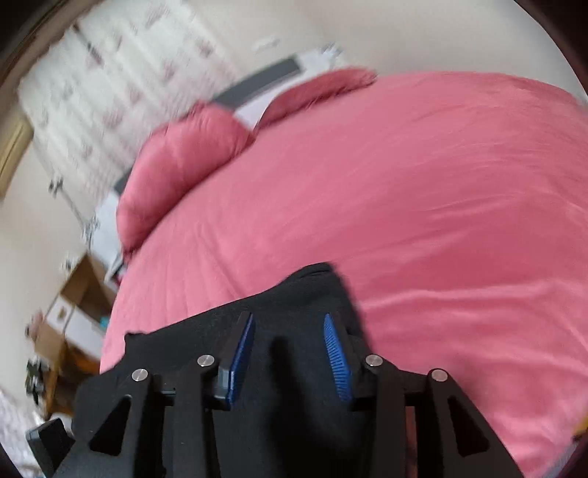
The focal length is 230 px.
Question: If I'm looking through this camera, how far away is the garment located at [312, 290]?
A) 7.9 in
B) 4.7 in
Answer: A

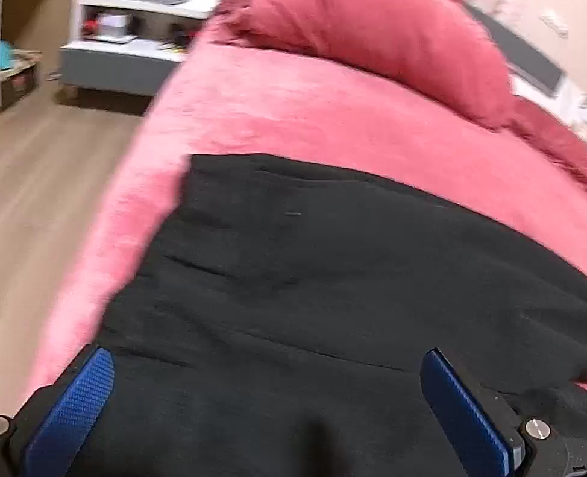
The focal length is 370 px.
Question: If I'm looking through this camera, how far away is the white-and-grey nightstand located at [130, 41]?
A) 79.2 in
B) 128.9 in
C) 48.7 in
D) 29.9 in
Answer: C

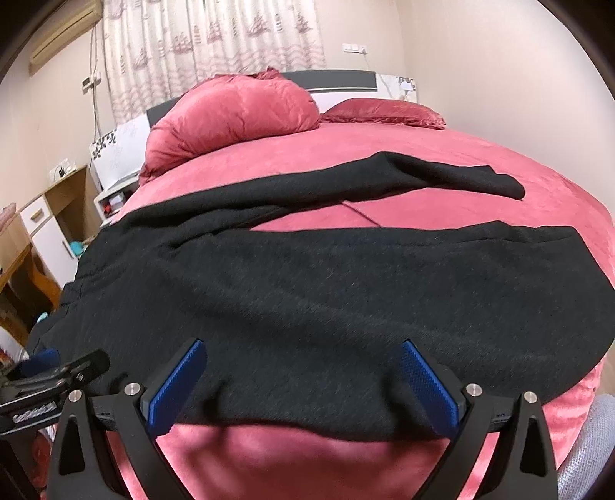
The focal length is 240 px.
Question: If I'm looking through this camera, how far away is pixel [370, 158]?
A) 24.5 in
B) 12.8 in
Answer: B

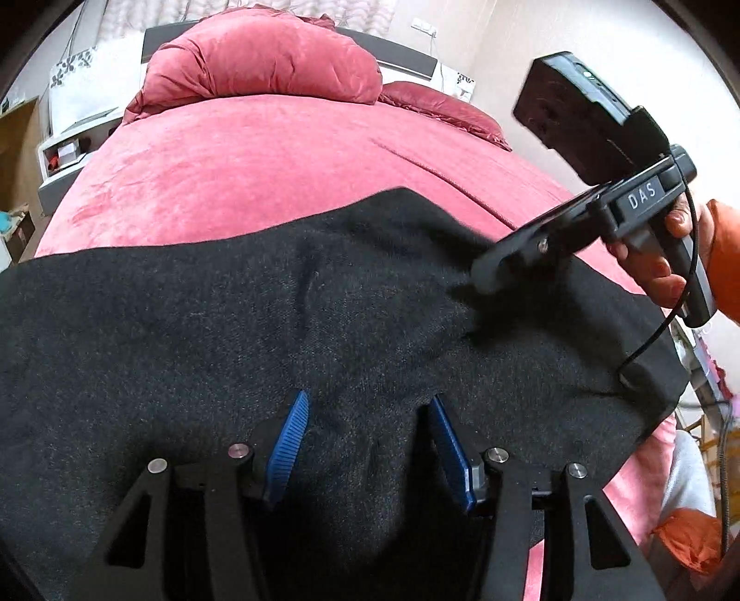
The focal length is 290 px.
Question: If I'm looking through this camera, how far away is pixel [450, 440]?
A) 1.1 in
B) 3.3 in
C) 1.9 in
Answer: B

